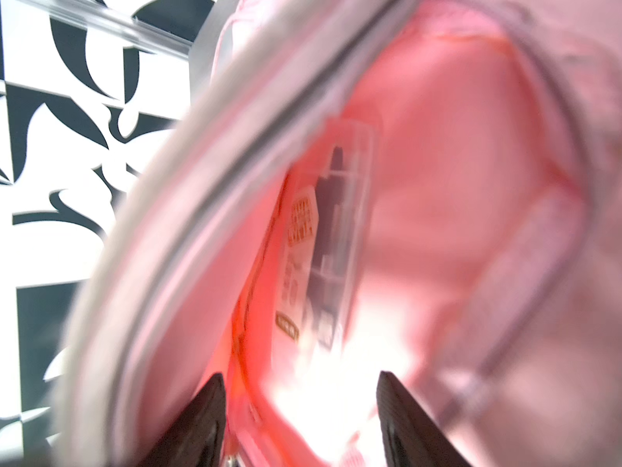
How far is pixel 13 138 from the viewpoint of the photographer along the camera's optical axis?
0.44 meters

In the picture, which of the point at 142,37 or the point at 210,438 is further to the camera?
the point at 142,37

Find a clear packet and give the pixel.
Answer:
(325,243)

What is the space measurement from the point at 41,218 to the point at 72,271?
0.10 meters

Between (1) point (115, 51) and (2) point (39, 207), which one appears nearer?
(2) point (39, 207)

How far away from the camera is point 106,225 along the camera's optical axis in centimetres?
52.8

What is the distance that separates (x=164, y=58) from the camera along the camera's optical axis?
584 mm

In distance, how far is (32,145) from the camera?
18.06 inches

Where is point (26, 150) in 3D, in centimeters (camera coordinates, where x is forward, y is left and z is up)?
(45.3, 50.6, 13.9)

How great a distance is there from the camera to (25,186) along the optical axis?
0.45 metres

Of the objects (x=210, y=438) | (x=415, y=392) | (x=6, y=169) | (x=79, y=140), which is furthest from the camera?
(x=79, y=140)

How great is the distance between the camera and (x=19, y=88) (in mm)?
446

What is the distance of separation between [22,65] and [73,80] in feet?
0.22

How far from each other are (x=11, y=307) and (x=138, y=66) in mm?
498

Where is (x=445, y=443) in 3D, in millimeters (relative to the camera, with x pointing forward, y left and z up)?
(63, -32, -47)

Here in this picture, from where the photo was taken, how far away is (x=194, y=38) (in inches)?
22.99

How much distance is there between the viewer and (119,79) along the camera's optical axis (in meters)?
0.54

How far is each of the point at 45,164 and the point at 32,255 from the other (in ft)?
0.51
